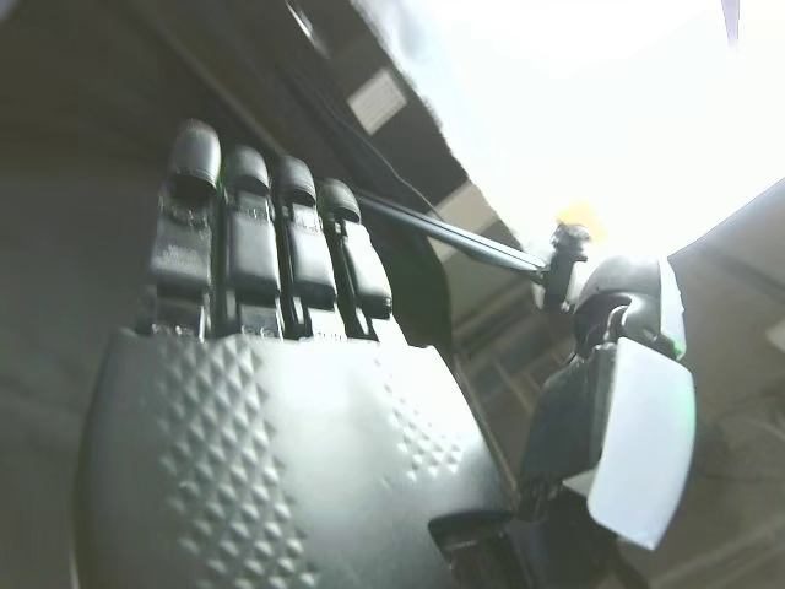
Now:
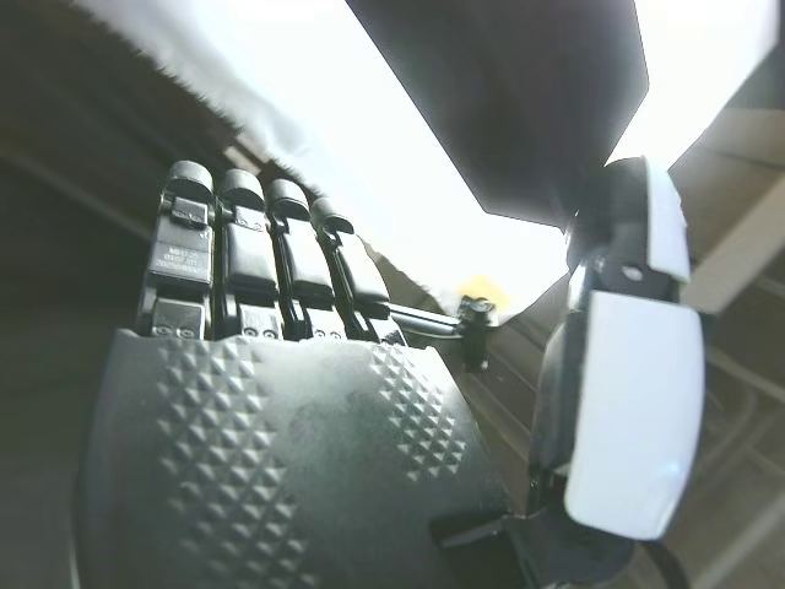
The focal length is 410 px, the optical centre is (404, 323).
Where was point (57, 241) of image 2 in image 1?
[177, 120]
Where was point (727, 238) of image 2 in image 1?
out of view
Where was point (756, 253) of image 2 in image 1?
out of view
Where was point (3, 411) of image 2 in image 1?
[103, 246]
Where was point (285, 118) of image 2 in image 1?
[410, 19]
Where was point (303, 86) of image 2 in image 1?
out of view
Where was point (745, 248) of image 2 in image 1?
out of view
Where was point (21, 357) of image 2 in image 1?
[128, 207]
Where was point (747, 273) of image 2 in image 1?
out of view
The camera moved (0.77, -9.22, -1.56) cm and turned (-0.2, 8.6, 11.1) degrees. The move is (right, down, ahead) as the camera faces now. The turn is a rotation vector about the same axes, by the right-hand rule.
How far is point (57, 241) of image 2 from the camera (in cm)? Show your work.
Match in image 1: (177, 120)
Lens distortion: too large to triangulate
Depth ≈ 45.9 cm
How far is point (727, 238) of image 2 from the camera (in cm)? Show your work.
Match in image 1: out of view, so can't triangulate
Depth ≈ 156.5 cm
